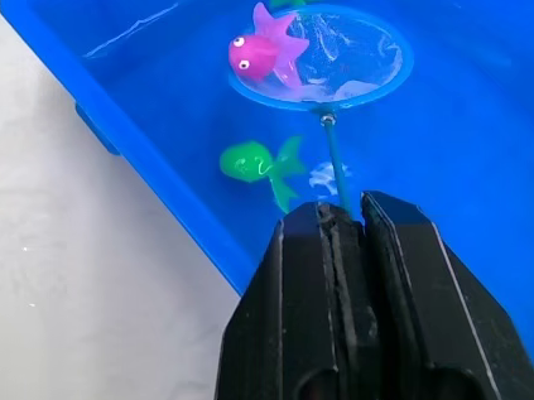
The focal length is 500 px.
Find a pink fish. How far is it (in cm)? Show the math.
Location: (265, 52)
Edges: (237, 37), (305, 51)
Size in the image = √((305 - 237)² + (51 - 37)²) = 69 px
Actual size ≈ 2.9 cm
Distance from the camera = focal length × actual size / size in the image = 500 × 2.9 / 69 = 21.0 cm
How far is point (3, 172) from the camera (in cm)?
23.3
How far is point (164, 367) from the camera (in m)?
0.20
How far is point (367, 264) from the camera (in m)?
0.07
